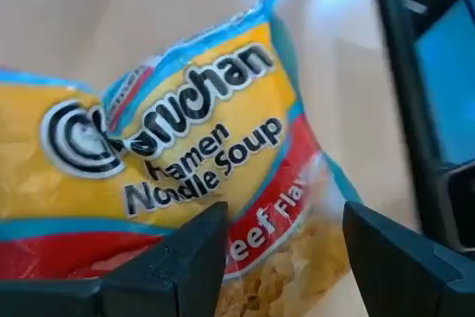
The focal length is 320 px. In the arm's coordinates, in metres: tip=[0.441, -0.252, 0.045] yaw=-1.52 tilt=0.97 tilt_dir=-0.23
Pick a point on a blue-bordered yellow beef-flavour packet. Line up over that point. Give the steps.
Blue-bordered yellow beef-flavour packet: at (153, 154)
Where the gripper would land: (279, 217)
Offset right in the picture ≈ -0.045 m
Offset up in the picture ≈ 0.015 m
Picture right, in the arm's axes = (cos(yaw), sin(yaw)) = (cos(-1.52), sin(-1.52)) = (0.051, -0.999)
Picture up, in the arm's axes = (-sin(yaw), cos(yaw)) = (0.999, 0.051)
Move = offset right · picture right + offset up · picture up = -0.045 · (0.051, -0.999) + 0.015 · (0.999, 0.051) = (0.013, 0.046) m
New position = tip + move = (0.441, -0.252) + (0.013, 0.046) = (0.454, -0.206) m
Distance to move = √(0.013² + 0.046²) = 0.048 m
Lined up before the move (within 0.02 m)? 0.048 ≥ 0.02, so no
